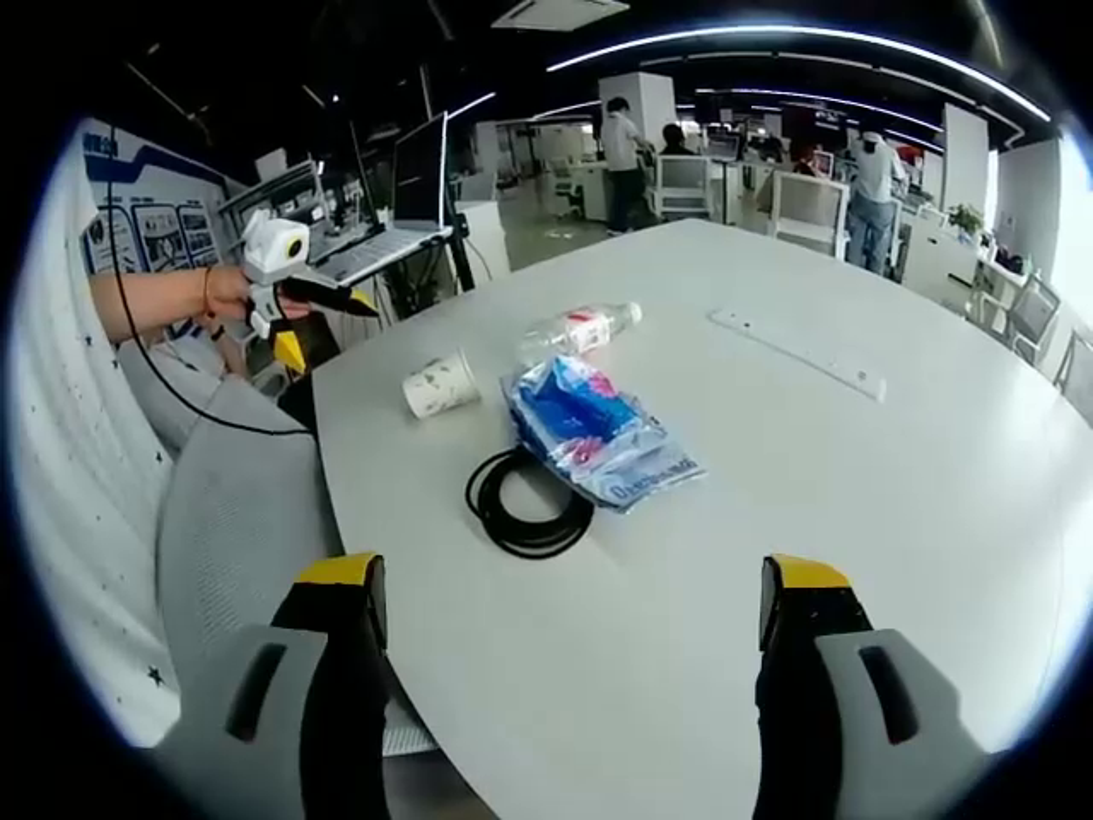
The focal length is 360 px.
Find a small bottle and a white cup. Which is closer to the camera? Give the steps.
Small bottle: at (574, 332), depth ≈ 44.3 cm
White cup: at (441, 385), depth ≈ 38.7 cm
Depths: 38.7 < 44.3
Closer: white cup
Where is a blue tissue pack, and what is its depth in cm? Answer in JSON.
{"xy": [590, 431], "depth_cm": 30.3}
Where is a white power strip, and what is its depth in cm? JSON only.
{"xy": [863, 380], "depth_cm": 36.3}
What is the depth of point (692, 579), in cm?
23.2
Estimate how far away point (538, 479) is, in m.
0.328
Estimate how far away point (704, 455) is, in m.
0.322
